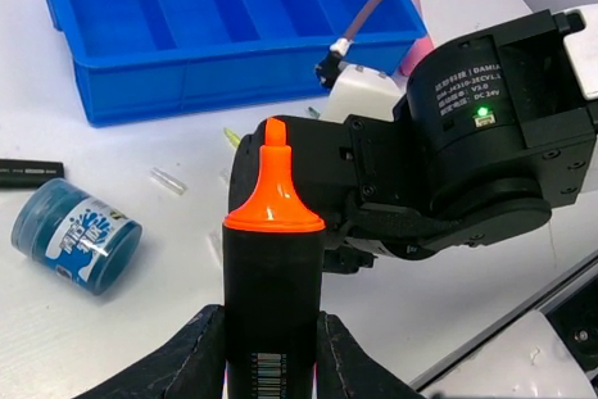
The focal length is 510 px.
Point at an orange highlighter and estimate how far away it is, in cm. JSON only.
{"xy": [272, 235], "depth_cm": 12.8}
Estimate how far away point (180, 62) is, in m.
0.420
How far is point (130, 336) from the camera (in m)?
0.399
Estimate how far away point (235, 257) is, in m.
0.132
